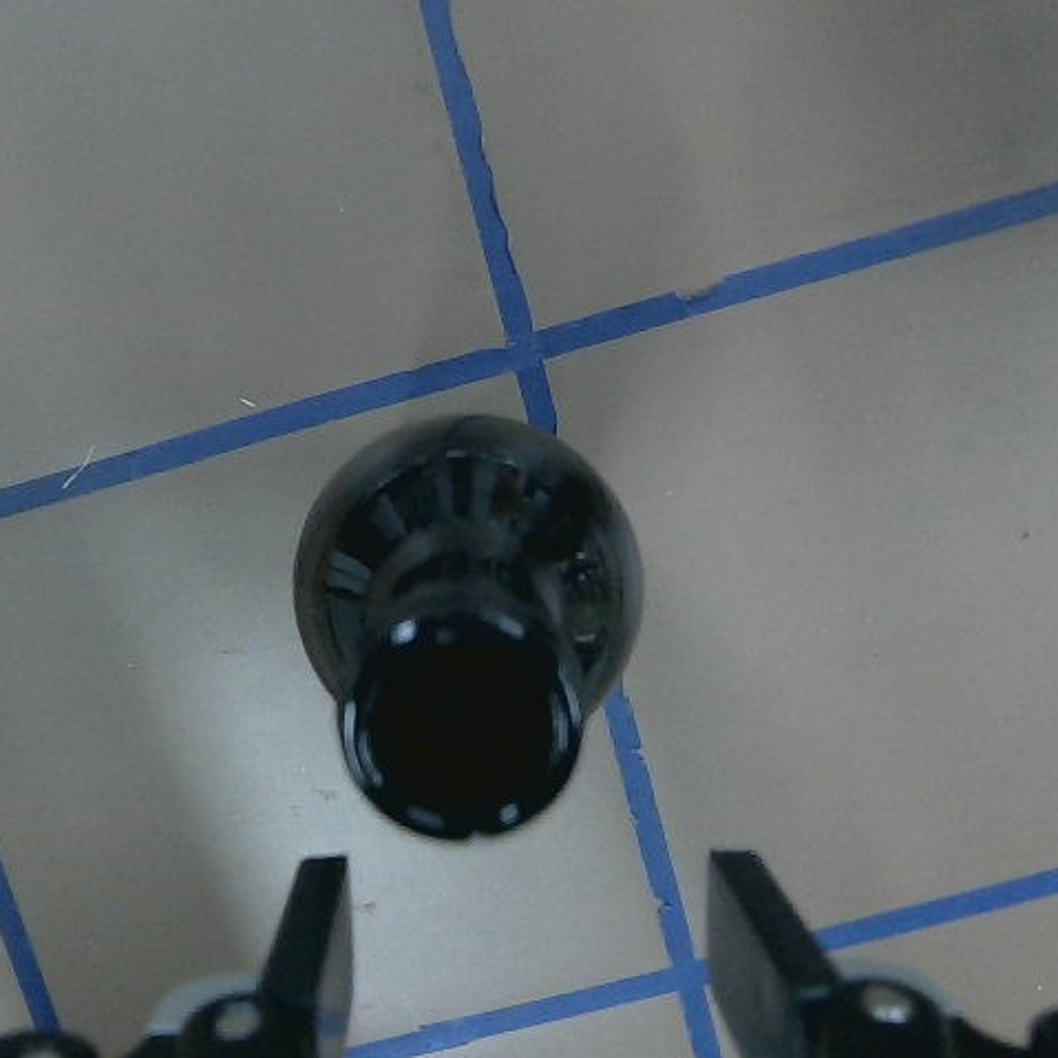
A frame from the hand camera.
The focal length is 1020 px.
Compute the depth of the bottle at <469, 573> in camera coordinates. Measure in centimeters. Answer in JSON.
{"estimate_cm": 16.1}
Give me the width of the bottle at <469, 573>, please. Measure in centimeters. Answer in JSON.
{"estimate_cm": 6.9}
